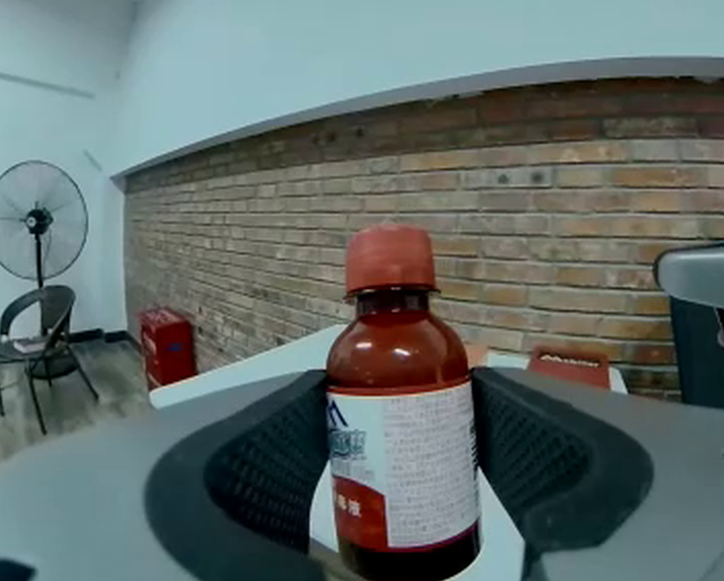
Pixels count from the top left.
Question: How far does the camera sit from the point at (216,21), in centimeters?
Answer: 108.3 centimeters.

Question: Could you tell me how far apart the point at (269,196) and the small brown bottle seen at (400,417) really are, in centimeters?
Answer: 120.9 centimeters.

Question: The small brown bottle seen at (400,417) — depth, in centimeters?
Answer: 7.9 centimeters.

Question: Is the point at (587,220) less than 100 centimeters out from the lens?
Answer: Yes.

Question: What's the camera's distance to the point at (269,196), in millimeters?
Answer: 1158 millimeters.

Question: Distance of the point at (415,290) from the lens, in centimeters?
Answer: 9.5 centimeters.

